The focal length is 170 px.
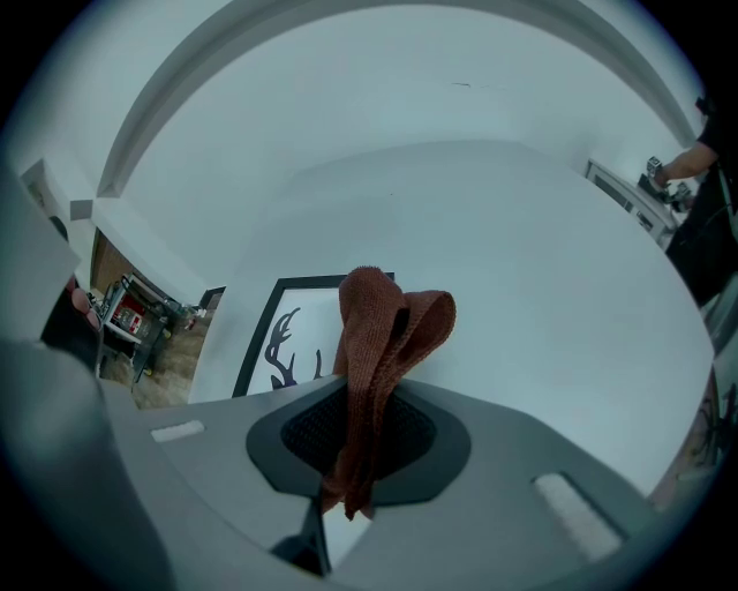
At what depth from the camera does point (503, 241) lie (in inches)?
6.79

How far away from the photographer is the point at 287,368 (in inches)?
5.79

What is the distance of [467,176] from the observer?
283mm

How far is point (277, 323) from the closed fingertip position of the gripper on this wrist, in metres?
0.119

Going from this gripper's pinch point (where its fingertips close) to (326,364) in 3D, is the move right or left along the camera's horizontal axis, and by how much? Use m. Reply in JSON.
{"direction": "left", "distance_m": 0.028}

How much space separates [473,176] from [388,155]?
30.2 cm

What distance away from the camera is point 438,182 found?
0.282 m

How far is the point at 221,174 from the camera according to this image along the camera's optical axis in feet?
1.956

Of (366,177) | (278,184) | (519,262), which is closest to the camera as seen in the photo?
(519,262)

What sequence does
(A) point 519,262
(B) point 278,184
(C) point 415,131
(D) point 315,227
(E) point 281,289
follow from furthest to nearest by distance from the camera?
(B) point 278,184, (C) point 415,131, (D) point 315,227, (E) point 281,289, (A) point 519,262

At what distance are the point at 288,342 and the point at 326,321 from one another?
45 mm

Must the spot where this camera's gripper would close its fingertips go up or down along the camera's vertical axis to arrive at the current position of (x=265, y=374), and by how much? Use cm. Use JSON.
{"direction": "down", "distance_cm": 3.0}

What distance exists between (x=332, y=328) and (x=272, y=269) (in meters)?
0.151

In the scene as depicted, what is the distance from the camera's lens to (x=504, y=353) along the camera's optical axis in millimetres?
113

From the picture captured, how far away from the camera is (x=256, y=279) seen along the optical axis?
238mm

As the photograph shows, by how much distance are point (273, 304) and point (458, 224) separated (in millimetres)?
255

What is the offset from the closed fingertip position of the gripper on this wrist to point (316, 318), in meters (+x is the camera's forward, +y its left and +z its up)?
(0.064, 0.045, 0.025)

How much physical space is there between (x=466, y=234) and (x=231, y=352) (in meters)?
0.324

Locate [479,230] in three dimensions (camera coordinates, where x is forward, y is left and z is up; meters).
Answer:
(0.191, -0.141, 0.076)

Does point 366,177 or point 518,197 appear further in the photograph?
point 366,177

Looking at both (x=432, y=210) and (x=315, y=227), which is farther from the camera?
(x=315, y=227)

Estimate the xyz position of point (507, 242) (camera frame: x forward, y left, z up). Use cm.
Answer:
(17.0, -16.7, 5.6)

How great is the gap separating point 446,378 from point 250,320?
0.225m

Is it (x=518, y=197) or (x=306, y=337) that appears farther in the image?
(x=518, y=197)

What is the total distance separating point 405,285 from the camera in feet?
0.559

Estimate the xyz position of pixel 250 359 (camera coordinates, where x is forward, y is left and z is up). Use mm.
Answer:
(162, 128, -76)

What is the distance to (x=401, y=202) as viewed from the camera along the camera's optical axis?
0.863 feet
